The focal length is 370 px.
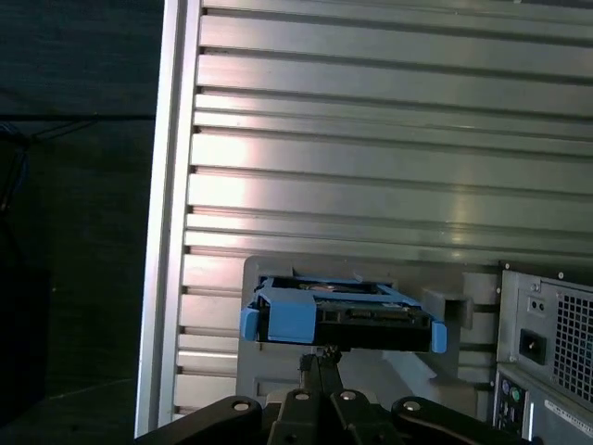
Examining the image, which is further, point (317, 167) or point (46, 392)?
point (46, 392)

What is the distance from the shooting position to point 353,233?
365 millimetres

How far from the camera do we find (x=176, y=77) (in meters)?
0.365

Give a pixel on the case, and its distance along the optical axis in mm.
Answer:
(547, 362), 309 mm

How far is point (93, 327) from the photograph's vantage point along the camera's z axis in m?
1.160

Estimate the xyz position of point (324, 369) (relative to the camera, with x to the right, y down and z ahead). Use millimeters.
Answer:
(11, 58, 148)

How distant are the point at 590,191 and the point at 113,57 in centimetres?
133.0

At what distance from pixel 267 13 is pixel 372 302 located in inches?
11.87

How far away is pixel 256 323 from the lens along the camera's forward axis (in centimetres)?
20.1

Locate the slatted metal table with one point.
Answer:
[371, 157]

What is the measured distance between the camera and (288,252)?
1.188ft

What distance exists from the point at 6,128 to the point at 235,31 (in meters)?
1.050

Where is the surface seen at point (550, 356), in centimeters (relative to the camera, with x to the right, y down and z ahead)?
(21.4, 10.9, 30.5)

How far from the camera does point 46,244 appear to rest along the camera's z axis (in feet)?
3.807

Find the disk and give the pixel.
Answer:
(343, 315)

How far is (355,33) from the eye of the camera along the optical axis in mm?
365

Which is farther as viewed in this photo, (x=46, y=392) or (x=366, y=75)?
(x=46, y=392)

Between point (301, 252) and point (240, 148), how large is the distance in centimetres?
11.9

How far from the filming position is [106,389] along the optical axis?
3.812 feet

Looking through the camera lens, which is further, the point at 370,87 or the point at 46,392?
the point at 46,392
